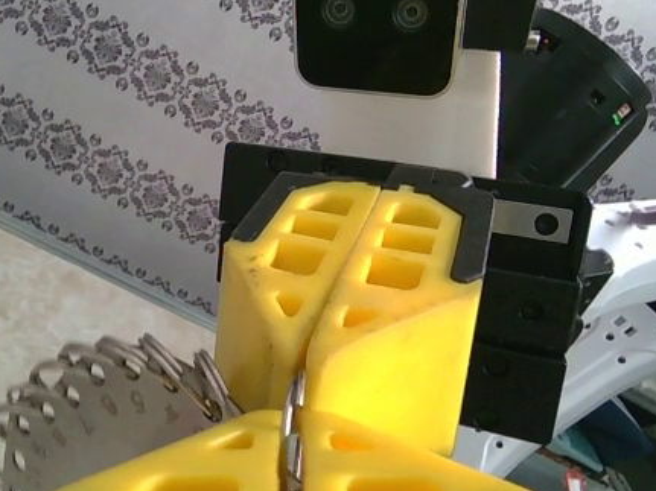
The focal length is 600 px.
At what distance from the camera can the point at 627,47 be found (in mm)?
648

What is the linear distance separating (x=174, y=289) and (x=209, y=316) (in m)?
0.058

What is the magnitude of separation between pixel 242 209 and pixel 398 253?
6.7cm

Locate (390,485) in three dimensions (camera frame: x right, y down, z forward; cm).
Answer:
(0.7, 2.9, 7.4)

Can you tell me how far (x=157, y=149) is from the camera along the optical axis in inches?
26.75

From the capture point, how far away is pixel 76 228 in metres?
0.723

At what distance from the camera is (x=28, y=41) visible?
616 millimetres

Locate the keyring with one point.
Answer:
(93, 424)

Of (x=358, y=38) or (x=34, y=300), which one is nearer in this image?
(x=358, y=38)

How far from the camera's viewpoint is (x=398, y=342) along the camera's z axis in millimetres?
101

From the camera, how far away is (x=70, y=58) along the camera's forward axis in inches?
24.66

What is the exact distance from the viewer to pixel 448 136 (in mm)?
168

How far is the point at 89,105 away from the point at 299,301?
0.628 metres

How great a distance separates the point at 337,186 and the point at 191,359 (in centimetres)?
52.2

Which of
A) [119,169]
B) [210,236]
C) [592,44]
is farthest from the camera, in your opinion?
[210,236]

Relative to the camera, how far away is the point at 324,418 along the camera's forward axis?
0.288 feet

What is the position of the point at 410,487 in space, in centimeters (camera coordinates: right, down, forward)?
(1.0, 2.9, 7.4)

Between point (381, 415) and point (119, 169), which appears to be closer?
point (381, 415)
